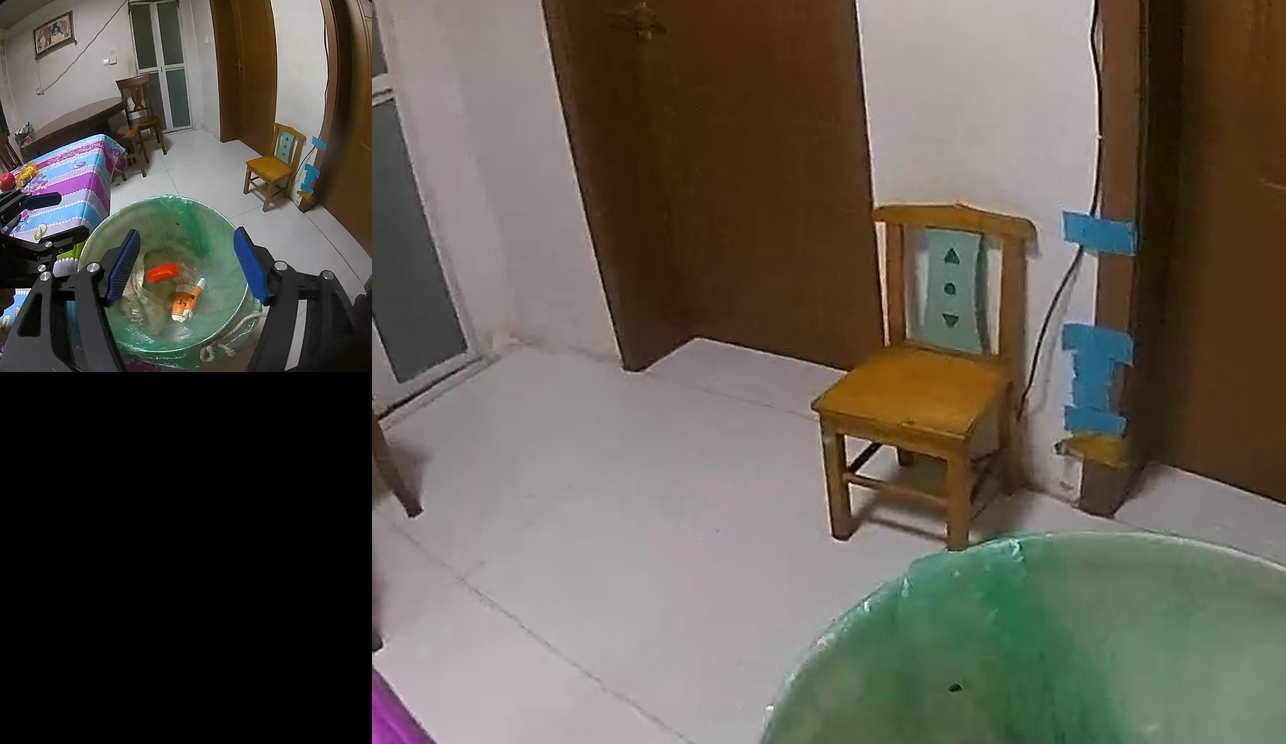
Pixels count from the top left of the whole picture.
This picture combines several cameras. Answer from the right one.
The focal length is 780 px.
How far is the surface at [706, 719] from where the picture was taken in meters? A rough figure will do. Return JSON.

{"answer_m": 1.01}

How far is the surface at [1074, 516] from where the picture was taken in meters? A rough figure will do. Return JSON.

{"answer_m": 1.29}

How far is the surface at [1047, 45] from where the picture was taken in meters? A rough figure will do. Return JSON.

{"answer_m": 1.03}

